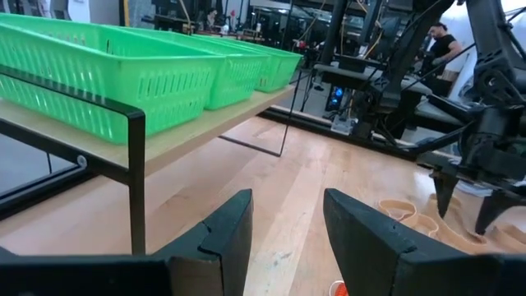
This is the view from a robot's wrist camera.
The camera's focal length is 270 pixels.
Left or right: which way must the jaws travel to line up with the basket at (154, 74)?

Left, as far as I can tell.

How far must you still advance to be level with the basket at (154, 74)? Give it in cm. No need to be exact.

It's 7 centimeters.

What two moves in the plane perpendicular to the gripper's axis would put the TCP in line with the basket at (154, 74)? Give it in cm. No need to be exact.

Go 8 centimeters left and 4 centimeters up.

